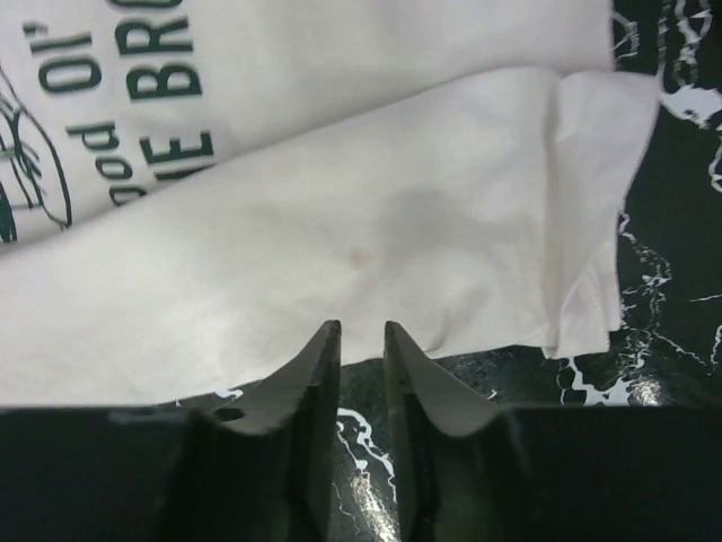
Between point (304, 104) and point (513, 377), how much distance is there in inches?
6.82

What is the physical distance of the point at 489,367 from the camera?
0.236 metres

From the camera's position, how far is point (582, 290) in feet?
0.654

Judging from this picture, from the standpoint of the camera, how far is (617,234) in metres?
0.210

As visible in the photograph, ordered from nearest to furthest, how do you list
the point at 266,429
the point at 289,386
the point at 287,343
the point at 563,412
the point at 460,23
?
the point at 563,412 → the point at 266,429 → the point at 289,386 → the point at 460,23 → the point at 287,343

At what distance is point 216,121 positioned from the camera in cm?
19.2

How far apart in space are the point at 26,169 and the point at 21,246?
39 mm

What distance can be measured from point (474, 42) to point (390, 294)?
0.380 feet

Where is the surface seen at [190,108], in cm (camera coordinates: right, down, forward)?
(-7.7, -7.3, 19.2)

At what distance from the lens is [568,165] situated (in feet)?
0.613

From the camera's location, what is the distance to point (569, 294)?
0.656 ft

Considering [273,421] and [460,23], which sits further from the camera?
[460,23]

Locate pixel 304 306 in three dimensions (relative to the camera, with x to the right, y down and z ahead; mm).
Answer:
(-30, 15, 219)

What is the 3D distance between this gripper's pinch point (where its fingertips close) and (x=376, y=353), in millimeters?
78

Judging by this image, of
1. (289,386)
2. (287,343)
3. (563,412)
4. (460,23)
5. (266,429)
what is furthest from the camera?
(287,343)

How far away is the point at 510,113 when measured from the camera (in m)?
0.189

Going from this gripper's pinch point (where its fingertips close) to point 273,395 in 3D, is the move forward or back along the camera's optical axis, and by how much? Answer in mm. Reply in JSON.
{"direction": "back", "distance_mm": 63}

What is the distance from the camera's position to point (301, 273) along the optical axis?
212 millimetres

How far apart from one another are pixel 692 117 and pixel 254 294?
21.5 cm

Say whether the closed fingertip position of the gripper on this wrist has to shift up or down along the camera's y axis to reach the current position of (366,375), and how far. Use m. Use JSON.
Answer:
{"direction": "down", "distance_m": 0.034}

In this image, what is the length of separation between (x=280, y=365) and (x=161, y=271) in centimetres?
7.5

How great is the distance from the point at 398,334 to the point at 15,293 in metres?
0.206

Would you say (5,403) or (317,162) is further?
(5,403)

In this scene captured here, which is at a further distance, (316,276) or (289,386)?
(316,276)

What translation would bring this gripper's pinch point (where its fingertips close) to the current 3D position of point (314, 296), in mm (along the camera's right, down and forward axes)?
(-23, -9, 67)

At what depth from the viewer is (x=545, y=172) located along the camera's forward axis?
19.6 cm

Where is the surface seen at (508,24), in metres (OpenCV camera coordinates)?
(0.059, -0.105, 0.182)
